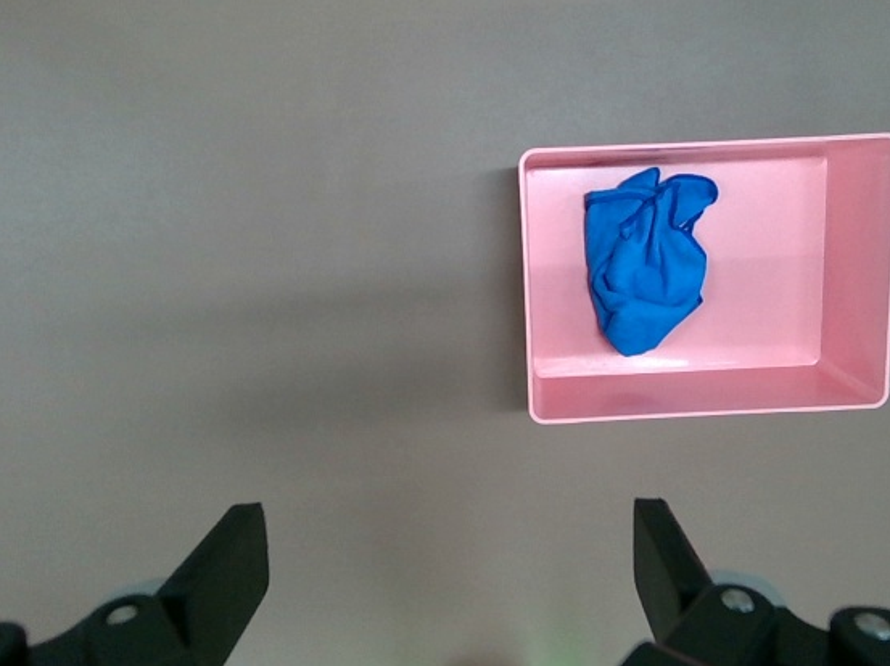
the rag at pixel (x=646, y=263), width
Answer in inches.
Best guess: 5 inches.
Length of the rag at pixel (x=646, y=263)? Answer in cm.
Around 19 centimetres long.
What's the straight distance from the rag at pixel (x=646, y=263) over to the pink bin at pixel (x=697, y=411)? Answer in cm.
~15 centimetres
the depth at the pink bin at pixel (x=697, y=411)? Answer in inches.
Around 22 inches.
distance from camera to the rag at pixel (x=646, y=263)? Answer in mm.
602 millimetres or so.
